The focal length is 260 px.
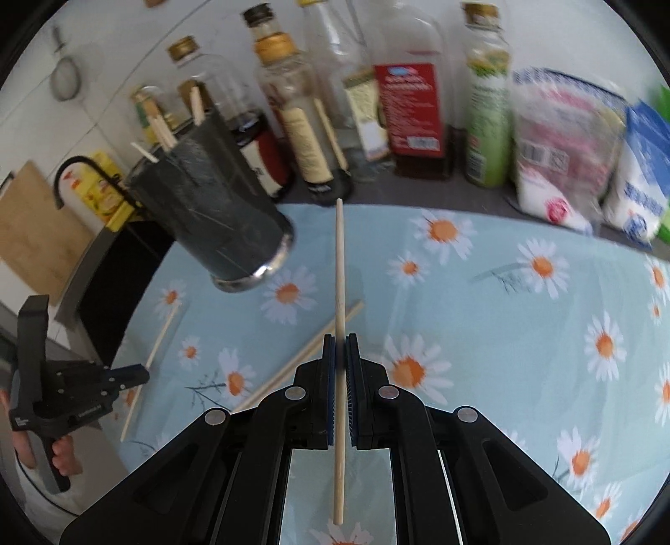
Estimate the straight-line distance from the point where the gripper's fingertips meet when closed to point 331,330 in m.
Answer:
0.081

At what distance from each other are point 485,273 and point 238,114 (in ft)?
1.019

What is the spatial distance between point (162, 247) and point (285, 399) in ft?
2.286

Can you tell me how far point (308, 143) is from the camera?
0.741ft

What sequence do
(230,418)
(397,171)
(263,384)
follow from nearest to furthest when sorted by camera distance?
1. (230,418)
2. (263,384)
3. (397,171)

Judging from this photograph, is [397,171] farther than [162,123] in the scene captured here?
Yes

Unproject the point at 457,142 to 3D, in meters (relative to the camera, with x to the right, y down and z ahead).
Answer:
(0.150, -0.165, 0.256)

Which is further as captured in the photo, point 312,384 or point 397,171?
point 397,171

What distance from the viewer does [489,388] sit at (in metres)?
0.148

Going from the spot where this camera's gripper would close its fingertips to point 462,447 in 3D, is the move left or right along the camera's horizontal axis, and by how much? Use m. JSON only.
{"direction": "right", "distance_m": 0.035}

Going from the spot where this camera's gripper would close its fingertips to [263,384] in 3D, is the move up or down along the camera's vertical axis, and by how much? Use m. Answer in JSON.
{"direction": "down", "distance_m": 0.053}

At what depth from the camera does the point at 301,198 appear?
0.319 metres

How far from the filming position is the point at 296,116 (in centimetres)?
20.3

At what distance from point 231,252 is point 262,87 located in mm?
187

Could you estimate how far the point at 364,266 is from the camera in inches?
9.24

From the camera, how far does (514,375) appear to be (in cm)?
14.5

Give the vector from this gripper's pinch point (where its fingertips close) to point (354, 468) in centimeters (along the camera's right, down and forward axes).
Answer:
(1.3, 9.7, 1.6)

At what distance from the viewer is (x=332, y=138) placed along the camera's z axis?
234 millimetres

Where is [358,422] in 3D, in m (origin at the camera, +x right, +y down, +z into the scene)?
(0.007, 0.044, 0.070)

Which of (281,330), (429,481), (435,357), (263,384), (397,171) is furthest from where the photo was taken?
(397,171)

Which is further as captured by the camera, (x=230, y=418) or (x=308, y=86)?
(x=308, y=86)

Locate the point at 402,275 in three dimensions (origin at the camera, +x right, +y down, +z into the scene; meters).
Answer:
(0.059, -0.003, 0.219)

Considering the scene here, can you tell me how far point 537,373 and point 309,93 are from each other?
30.0 centimetres

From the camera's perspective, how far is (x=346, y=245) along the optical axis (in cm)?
25.5

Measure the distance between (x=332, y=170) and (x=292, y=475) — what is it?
0.931 feet

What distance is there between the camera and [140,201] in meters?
0.165

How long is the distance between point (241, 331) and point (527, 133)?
332 mm
